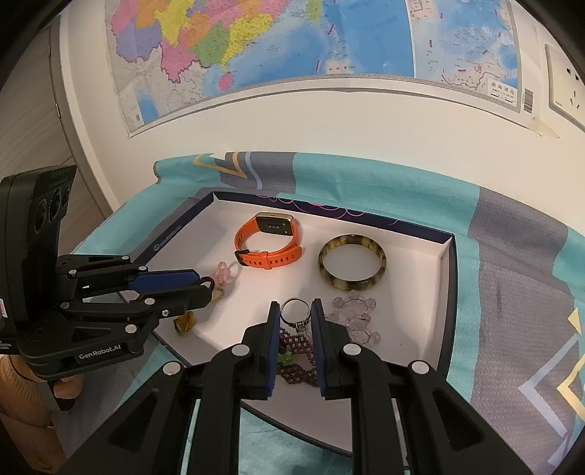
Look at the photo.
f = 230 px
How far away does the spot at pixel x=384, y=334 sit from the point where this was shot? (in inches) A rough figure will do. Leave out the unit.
6
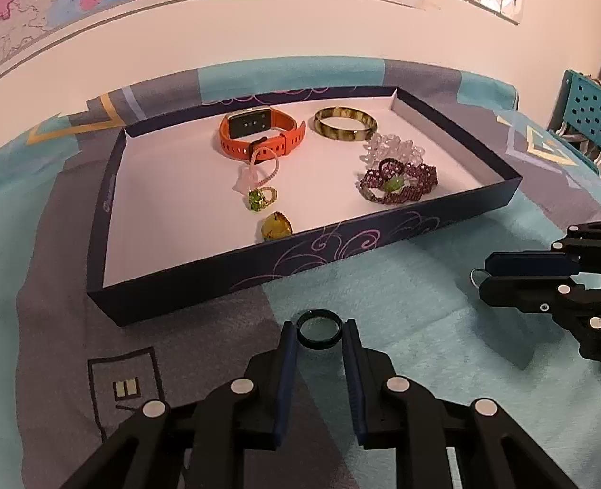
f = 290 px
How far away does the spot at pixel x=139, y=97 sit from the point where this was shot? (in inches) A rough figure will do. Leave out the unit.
11
